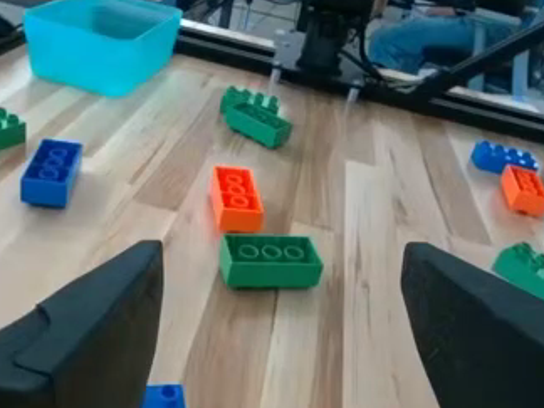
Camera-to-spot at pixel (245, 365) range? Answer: 313 mm
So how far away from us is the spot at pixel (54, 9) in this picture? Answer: 595 mm
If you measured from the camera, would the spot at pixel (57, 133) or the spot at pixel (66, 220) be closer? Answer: The spot at pixel (66, 220)
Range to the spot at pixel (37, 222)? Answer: 374 mm
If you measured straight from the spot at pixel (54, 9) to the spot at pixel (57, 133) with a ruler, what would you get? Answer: 202 mm
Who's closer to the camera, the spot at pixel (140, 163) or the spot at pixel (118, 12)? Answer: The spot at pixel (140, 163)
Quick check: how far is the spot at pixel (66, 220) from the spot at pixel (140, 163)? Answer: 106 mm
